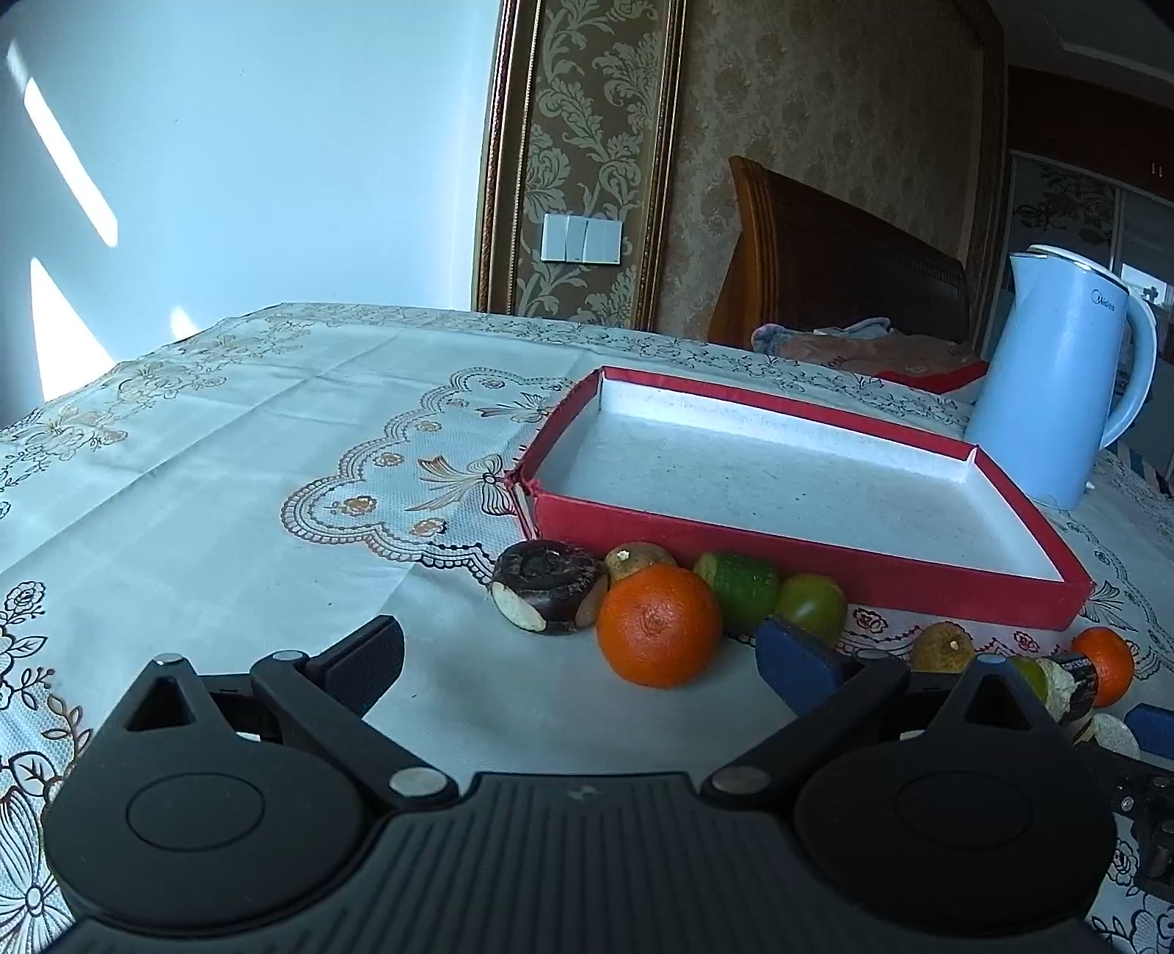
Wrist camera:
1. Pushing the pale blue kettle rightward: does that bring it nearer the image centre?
no
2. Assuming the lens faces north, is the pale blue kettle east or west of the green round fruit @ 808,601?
east
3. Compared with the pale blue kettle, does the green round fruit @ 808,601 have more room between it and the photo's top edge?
yes
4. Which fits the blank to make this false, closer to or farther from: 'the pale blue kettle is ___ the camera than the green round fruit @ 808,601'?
closer to
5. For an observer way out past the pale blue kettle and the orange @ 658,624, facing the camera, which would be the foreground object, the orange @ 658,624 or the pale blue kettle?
the pale blue kettle
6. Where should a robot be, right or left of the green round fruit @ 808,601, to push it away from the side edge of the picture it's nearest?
right
